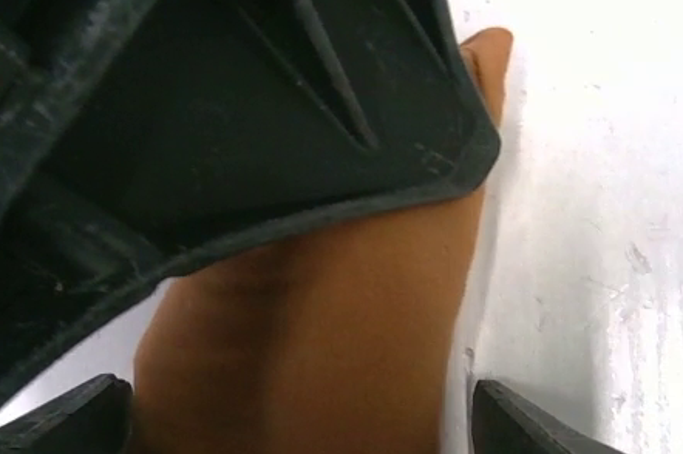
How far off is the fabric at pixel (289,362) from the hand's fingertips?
The fingertips are 3.5 cm from the fabric.
